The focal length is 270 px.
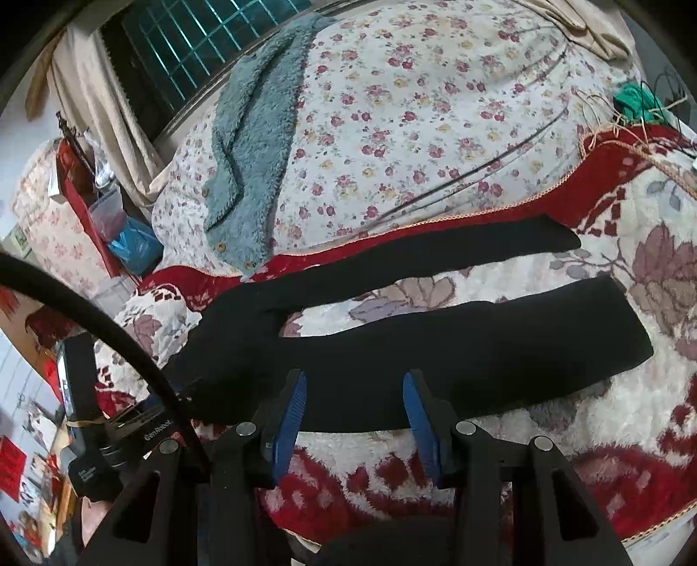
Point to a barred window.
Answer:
[196, 44]

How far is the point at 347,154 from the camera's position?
0.496 m

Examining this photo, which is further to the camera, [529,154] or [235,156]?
[235,156]

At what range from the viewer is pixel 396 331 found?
24.6 cm

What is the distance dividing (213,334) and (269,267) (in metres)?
0.229

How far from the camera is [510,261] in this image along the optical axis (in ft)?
0.908

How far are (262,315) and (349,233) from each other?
0.264m

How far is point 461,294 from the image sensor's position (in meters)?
0.267

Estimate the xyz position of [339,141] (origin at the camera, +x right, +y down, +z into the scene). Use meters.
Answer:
(-0.025, -0.358, 0.494)

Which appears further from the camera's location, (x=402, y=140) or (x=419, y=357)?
(x=402, y=140)

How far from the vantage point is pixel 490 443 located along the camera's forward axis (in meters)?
0.067

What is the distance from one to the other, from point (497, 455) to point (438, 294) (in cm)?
23.3

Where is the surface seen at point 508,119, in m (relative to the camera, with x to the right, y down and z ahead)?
(0.299, -0.361, 0.348)

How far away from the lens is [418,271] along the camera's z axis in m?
0.324

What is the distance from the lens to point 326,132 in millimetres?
493

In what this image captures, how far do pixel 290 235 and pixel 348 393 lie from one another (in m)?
0.459

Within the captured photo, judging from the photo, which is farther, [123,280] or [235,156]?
[123,280]

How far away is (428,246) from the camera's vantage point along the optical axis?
0.354 metres
